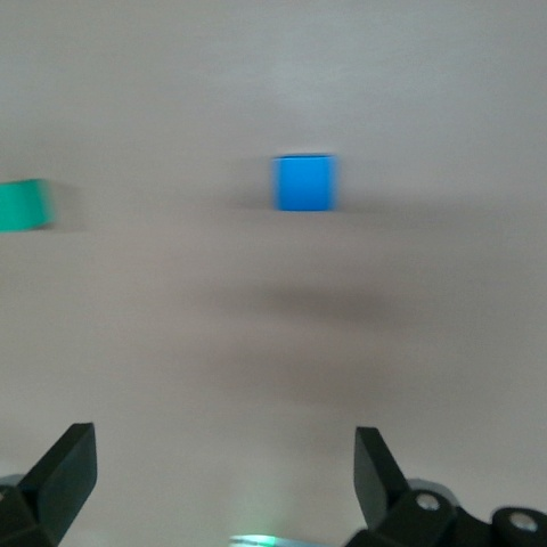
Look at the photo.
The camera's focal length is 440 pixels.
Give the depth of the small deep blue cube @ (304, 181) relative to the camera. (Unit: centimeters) 40.1 cm
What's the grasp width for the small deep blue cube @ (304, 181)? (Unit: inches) 2.1 in
